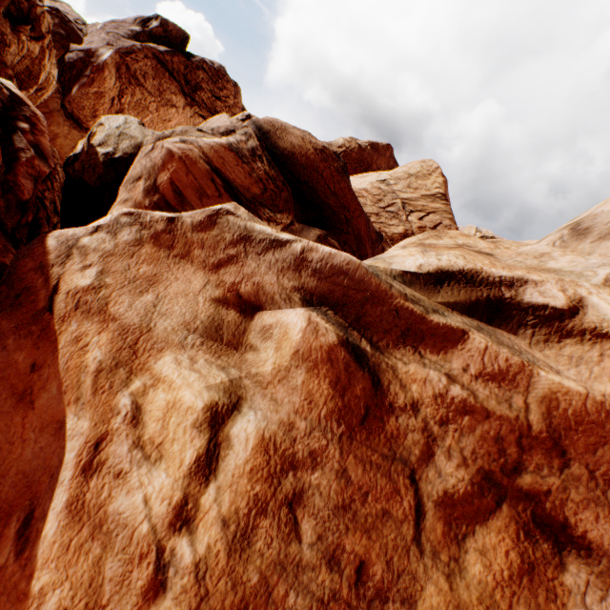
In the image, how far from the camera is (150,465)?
3.55 meters

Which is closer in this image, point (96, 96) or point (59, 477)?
point (59, 477)

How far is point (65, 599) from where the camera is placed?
3.14 meters

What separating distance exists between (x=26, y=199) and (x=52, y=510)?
720 centimetres

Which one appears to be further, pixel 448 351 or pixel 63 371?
pixel 63 371

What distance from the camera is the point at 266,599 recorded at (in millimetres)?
3010

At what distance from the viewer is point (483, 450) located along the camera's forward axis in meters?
3.32

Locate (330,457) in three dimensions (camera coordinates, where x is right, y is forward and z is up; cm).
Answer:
(28, 339, -169)

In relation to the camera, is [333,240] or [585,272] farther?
[333,240]

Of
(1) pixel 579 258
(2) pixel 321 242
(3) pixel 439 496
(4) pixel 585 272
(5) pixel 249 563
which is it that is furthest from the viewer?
(2) pixel 321 242

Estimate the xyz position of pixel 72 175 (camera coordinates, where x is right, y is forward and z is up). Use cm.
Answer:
(-905, 1189, 503)

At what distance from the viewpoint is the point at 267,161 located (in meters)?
11.0

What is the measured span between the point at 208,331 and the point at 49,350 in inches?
87.4

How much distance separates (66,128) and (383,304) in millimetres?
32968

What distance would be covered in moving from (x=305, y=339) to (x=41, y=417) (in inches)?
142

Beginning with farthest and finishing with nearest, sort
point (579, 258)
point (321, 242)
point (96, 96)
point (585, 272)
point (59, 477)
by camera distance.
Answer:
1. point (96, 96)
2. point (321, 242)
3. point (579, 258)
4. point (585, 272)
5. point (59, 477)

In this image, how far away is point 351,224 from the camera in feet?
38.3

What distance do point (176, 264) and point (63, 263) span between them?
5.75ft

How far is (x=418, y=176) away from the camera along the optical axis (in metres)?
43.0

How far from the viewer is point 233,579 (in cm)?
304

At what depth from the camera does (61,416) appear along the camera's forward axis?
4.02m

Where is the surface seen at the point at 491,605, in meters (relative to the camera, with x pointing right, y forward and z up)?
(1.83, 2.99, -2.95)

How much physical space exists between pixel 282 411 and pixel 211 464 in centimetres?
100
